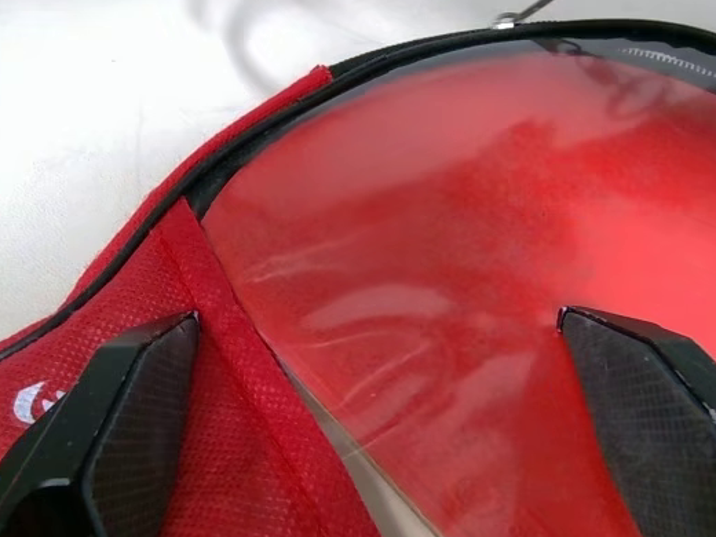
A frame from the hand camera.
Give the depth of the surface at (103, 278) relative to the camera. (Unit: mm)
Maybe 112 mm.
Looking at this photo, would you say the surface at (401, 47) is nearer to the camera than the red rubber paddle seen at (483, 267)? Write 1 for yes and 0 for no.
0
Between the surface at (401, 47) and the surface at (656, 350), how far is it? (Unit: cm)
I'd say 9.5 cm.
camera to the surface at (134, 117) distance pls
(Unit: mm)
141 mm from the camera.
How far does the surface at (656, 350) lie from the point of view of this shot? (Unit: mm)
77 mm from the camera.
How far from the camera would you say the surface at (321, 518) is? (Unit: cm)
Depth: 7.9 cm.
